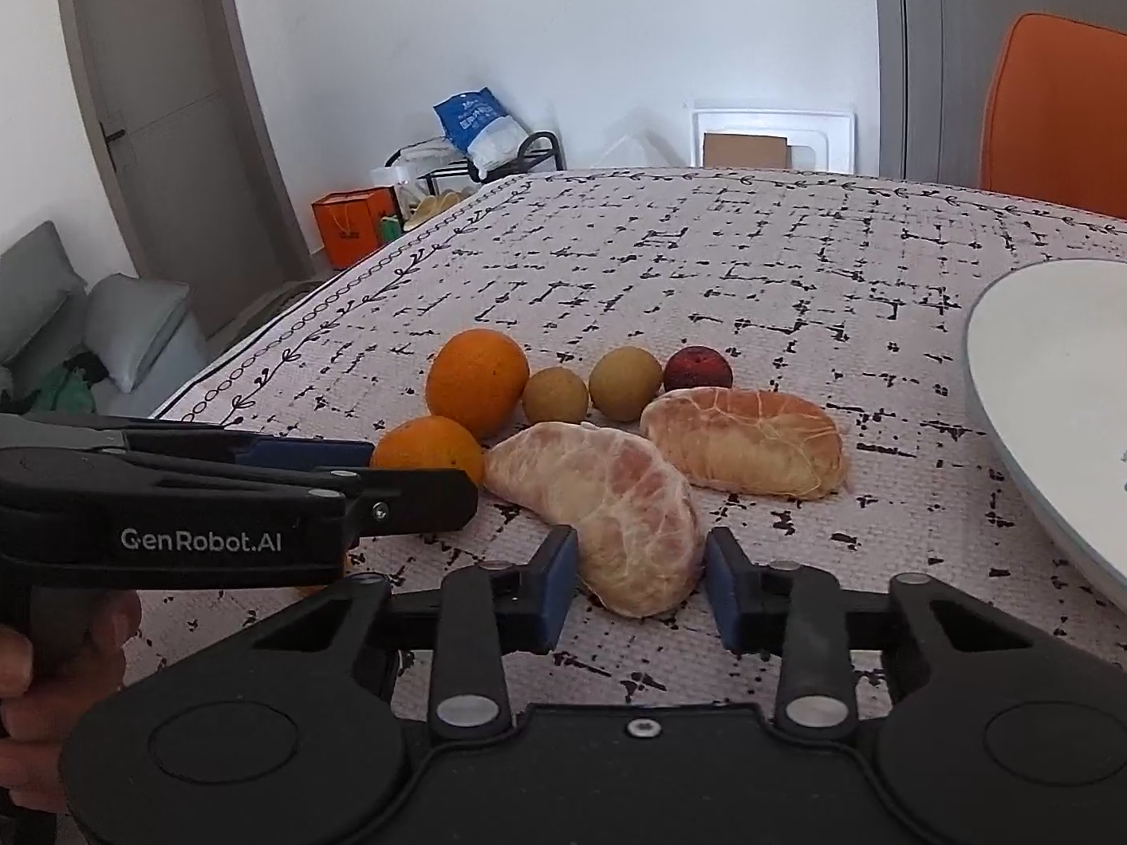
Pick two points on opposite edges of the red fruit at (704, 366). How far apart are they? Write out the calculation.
True span ≈ 2.4 cm
Endpoints: (664, 369), (729, 365)
Span in pixels = sqrt((729 - 664)^2 + (369 - 365)^2) = 65 px
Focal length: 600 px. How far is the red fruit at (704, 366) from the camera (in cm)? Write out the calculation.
Depth = focal length * true span / span in pixels = 600 * 2.4 / 65 = 22.2 cm
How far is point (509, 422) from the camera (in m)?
0.230
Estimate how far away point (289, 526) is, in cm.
10.3
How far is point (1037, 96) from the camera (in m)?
0.470
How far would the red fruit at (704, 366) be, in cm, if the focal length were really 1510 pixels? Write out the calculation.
Depth = focal length * true span / span in pixels = 1510 * 2.4 / 65 = 55.8 cm
